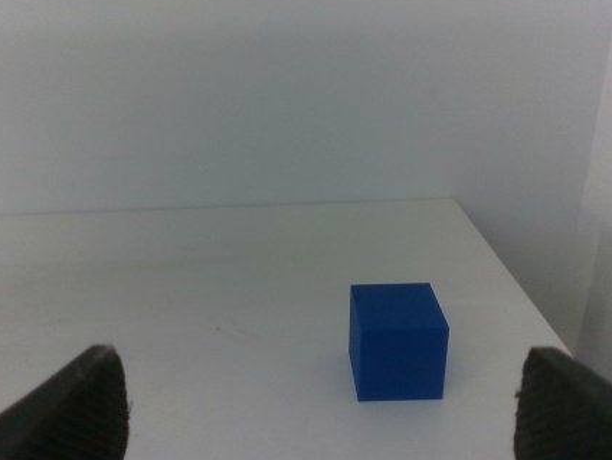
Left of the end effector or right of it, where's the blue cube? right
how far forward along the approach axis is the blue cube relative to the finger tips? 21.8 cm
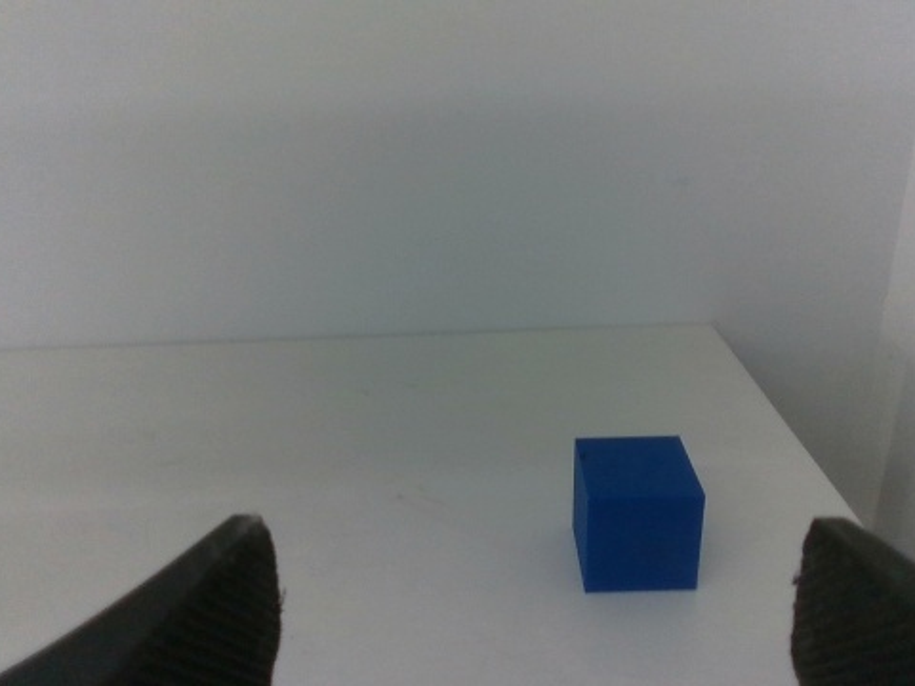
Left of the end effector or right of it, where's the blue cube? right
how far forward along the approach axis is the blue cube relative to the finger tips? 21.8 cm
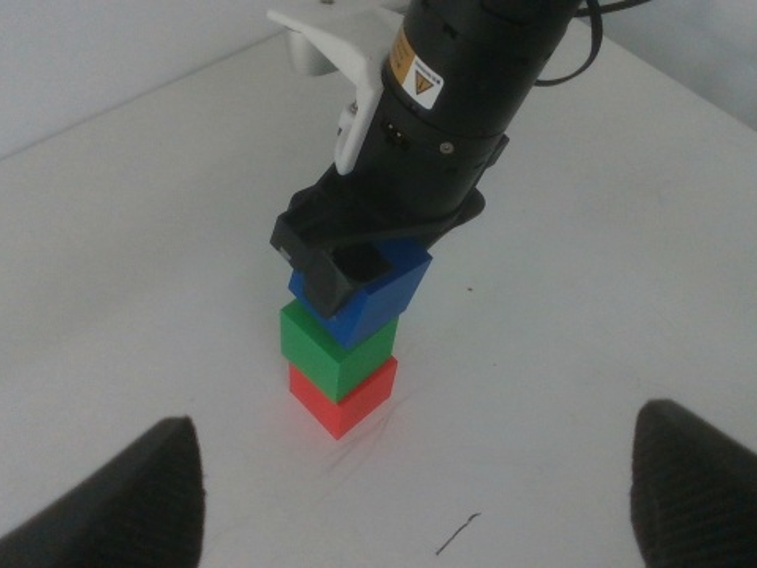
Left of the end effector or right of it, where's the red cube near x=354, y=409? left
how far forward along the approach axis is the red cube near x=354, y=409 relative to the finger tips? 30.8 cm
